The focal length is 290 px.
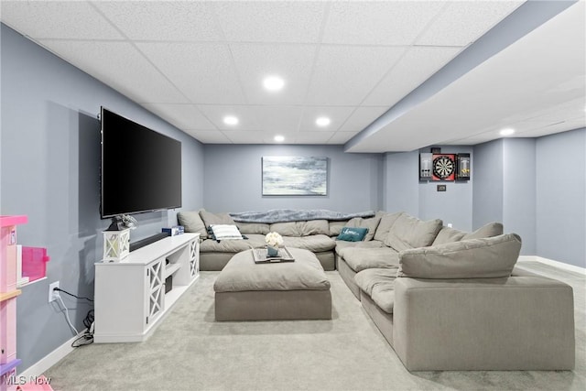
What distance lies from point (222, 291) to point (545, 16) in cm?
303

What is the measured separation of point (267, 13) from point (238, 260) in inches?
99.3

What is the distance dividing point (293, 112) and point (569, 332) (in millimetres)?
3222

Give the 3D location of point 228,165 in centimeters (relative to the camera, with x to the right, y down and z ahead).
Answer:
(-136, -64, 620)

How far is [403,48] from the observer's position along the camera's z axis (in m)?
2.05

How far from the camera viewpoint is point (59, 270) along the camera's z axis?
2.25m

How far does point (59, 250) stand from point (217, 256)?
257 cm

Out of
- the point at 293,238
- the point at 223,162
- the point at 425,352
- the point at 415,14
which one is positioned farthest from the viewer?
the point at 223,162

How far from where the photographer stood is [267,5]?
1.59 m

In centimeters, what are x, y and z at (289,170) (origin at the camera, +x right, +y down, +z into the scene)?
(-7, -52, 621)

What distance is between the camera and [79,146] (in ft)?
8.09

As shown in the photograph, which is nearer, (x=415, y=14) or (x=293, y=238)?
(x=415, y=14)

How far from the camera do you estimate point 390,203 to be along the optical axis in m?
6.01

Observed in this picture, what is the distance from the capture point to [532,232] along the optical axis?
541cm

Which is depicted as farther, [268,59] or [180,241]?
[180,241]

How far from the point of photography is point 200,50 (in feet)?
6.94

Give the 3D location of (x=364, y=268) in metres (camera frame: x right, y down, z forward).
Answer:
(0.84, 0.85, 3.43)

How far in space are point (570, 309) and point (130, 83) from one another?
3.99 metres

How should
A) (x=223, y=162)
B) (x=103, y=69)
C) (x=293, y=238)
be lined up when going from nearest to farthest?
(x=103, y=69) → (x=293, y=238) → (x=223, y=162)

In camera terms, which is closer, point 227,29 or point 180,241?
point 227,29

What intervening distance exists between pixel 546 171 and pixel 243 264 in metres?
5.52

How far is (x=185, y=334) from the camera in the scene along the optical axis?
2.61m

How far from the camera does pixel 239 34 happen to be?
1.89m
